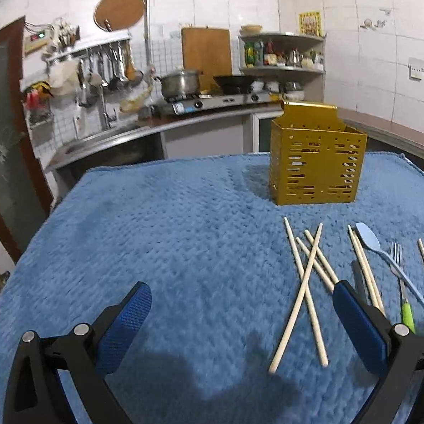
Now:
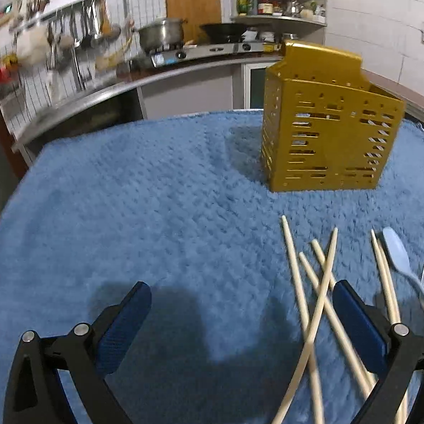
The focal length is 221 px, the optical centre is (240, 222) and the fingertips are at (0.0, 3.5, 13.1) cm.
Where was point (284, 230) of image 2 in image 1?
[285, 225]
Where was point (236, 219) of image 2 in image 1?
[253, 219]
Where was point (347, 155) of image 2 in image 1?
[327, 176]
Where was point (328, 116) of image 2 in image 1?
[311, 150]
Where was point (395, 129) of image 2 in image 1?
[362, 155]
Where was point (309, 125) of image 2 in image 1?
[300, 157]
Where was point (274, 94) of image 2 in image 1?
[276, 139]
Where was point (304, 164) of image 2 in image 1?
[298, 184]
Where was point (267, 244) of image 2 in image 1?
[274, 233]
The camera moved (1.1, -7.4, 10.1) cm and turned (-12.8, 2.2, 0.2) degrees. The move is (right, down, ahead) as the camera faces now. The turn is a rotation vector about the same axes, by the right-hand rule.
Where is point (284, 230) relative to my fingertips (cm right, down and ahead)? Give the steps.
Match in image 1: (285, 225)
Lens distortion: small
Without the rotation = (285, 225) rotated by (12.8, -2.2, -0.2) degrees = (277, 175)
Disparity in y = 175 - 230 = -55 px
Pixels from centre = 175 - 222 = -47 px
Depth = (focal length × move down - pixels from centre × move ahead) / disparity = (221 × (-7.4) - (-47) × 10.1) / (-55) = (-1635.4 - (-474.7)) / (-55) = -1160.7 / (-55) = 21.1 cm
Right of the camera = (x - centre x) × depth / focal length = (284 - 240) × 21.1 / 221 = 4.2 cm
Down from the camera = (y - centre y) × depth / focal length = (230 - 222) × 21.1 / 221 = 0.8 cm
From the fingertips = (right, down, depth) - fingertips = (4.2, 0.8, 21.1) - (0.0, 3.5, 13.1) = (4.2, -2.7, 8.0) cm
Between the fingers? no
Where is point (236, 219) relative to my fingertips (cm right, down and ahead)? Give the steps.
Match in image 1: (253, 219)
Lens distortion: small
Without the rotation = (253, 219) rotated by (12.8, -2.2, -0.2) degrees = (245, 169)
Disparity in y = 169 - 219 = -50 px
Pixels from centre = 169 - 222 = -53 px
Depth = (focal length × move down - pixels from centre × move ahead) / disparity = (221 × (-7.4) - (-53) × 10.1) / (-50) = (-1635.4 - (-535.3)) / (-50) = -1100.1 / (-50) = 22.0 cm
Right of the camera = (x - centre x) × depth / focal length = (236 - 240) × 22.0 / 221 = -0.4 cm
Down from the camera = (y - centre y) × depth / focal length = (219 - 222) × 22.0 / 221 = -0.3 cm
From the fingertips = (right, down, depth) - fingertips = (-0.4, -0.3, 22.0) - (0.0, 3.5, 13.1) = (-0.4, -3.8, 8.9) cm
Between the fingers? no
